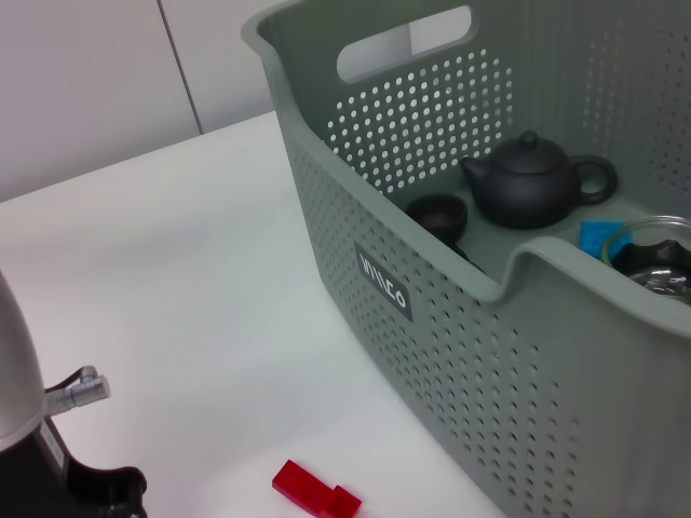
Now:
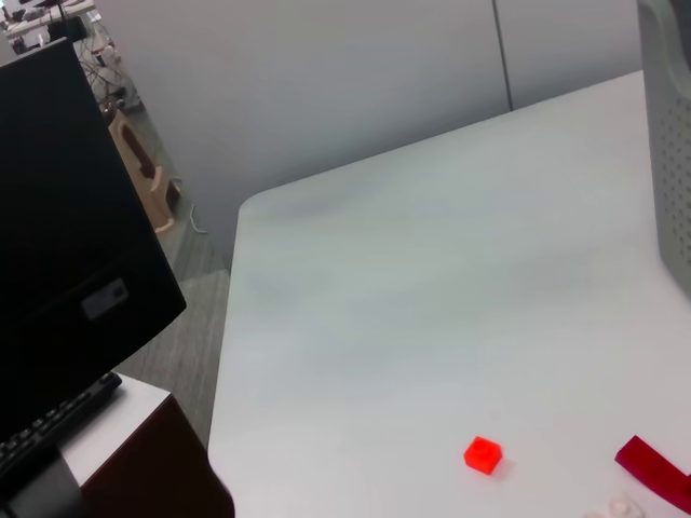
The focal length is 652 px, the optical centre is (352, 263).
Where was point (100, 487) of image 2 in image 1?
out of view
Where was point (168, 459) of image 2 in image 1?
out of view
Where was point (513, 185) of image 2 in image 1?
[197, 213]
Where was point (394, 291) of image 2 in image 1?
[68, 339]
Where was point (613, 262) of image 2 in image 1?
[284, 287]
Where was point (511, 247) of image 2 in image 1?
[192, 279]
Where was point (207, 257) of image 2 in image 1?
out of view
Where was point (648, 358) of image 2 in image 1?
[308, 379]
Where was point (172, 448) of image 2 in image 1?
out of view
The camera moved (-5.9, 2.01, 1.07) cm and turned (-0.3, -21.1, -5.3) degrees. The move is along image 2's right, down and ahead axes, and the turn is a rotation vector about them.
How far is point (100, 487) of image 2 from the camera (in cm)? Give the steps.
Same point in image 1: out of view, so can't triangulate
Depth by eye ~ 73.9 cm
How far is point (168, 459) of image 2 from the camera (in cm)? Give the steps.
Same point in image 1: out of view, so can't triangulate
Depth by eye ~ 82.6 cm
